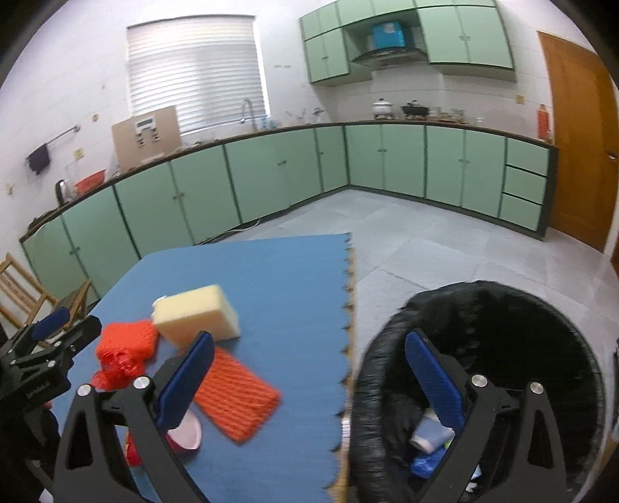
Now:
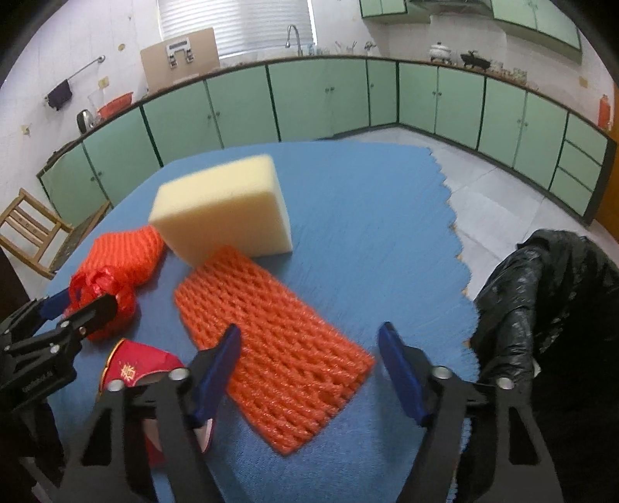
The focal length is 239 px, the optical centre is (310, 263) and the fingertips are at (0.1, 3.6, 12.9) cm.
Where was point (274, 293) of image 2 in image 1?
[227, 362]
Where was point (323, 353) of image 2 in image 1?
[253, 390]
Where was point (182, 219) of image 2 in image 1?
[171, 324]
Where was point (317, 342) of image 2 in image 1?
[250, 384]
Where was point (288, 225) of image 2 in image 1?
[235, 320]
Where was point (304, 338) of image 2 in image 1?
[243, 383]
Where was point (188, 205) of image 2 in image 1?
[174, 316]
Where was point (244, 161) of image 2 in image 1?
[203, 288]
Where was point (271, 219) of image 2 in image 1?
[222, 322]
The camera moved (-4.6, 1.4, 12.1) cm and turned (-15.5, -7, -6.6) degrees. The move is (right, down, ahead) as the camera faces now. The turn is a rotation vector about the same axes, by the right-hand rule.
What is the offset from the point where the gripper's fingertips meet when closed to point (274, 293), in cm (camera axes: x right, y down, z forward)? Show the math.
Same point in image 1: (227, 362)
Lens distortion: too large to triangulate
Estimated depth ≈ 14.3 cm
Right of the camera = (x - centre x) × depth / focal length = (274 - 310) × 14.3 / 239 = -2.2 cm
Down from the camera = (y - centre y) × depth / focal length = (293 - 263) × 14.3 / 239 = 1.8 cm
From the fingertips = (right, down, depth) - fingertips = (-2.2, 1.8, 14.3) - (0.1, 3.6, 12.9) = (-2.3, -1.8, 1.4) cm
Between the fingers? no
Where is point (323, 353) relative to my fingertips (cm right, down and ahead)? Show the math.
Same point in image 1: (253, 390)
Lens distortion: too large to triangulate
Estimated depth ≈ 11.3 cm
Right of the camera ≈ 0.7 cm
Down from the camera ≈ 4.5 cm
From the fingertips = (right, down, depth) - fingertips = (0.7, 4.5, 11.3) - (0.1, 3.6, 12.9) = (0.6, 0.9, -1.6) cm
Between the fingers? yes
